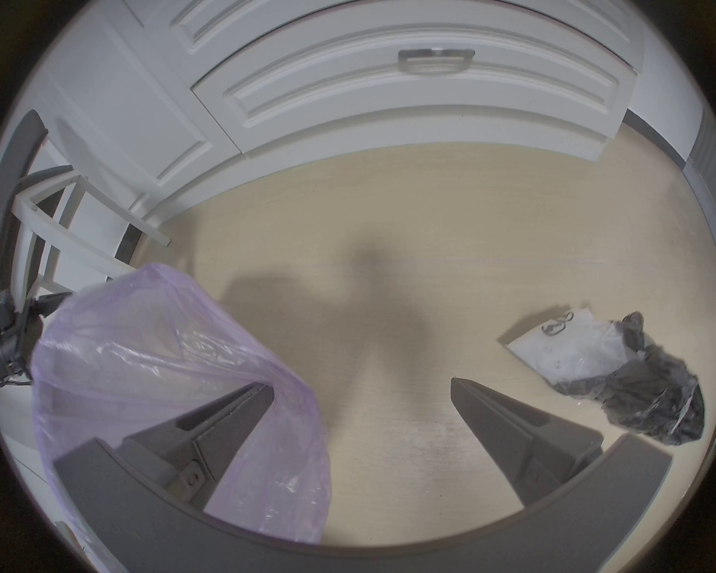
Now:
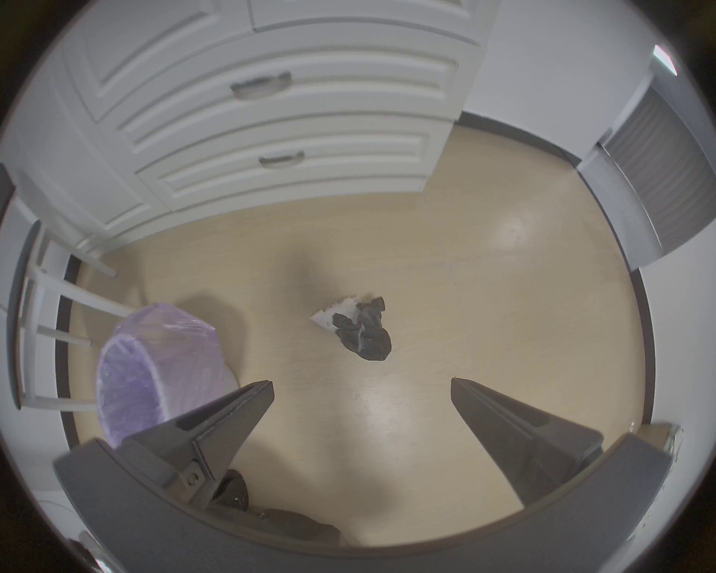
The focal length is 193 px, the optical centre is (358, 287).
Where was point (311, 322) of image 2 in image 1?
[498, 350]
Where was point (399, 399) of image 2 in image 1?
out of view
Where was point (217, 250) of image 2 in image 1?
[305, 206]
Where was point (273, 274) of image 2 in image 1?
[414, 245]
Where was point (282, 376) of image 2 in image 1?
[422, 456]
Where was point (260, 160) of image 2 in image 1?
[400, 54]
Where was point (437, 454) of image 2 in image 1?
out of view
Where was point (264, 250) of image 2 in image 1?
[394, 206]
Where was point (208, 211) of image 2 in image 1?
[295, 155]
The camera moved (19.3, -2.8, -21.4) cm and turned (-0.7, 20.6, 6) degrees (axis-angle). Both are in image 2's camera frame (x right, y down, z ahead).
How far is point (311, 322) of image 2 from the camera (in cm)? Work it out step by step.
In image 1: (498, 350)
Lens distortion: too large to triangulate
Estimated depth ~ 43.4 cm
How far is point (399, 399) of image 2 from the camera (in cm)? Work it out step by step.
In image 1: out of view, so can't triangulate
Estimated depth ~ 38.4 cm
